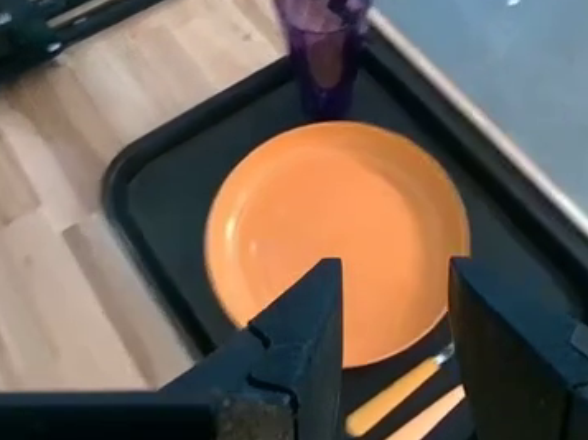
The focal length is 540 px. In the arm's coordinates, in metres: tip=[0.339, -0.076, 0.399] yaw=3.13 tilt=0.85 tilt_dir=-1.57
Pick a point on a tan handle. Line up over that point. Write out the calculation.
Tan handle: at (364, 417)
Where the gripper would land: (366, 426)
Gap right in the picture ≈ -0.001 m
Gap up in the picture ≈ 0.008 m
Picture right, in the arm's axes = (cos(yaw), sin(yaw)) = (cos(3.13), sin(3.13)) = (-1.000, 0.012)
Picture up, in the arm's axes = (-sin(yaw), cos(yaw)) = (-0.012, -1.000)
Move = gap right × picture right + gap up × picture up = -0.001 × (-1.000, 0.012) + 0.008 × (-0.012, -1.000) = (0.001, -0.008) m
New position = tip + move = (0.339, -0.076) + (0.001, -0.008) = (0.340, -0.084) m
Distance to move = √(0.001² + (-0.008)²) = 0.008 m
Lined up before the move (within 0.02 m)? 0.008 < 0.02, so yes
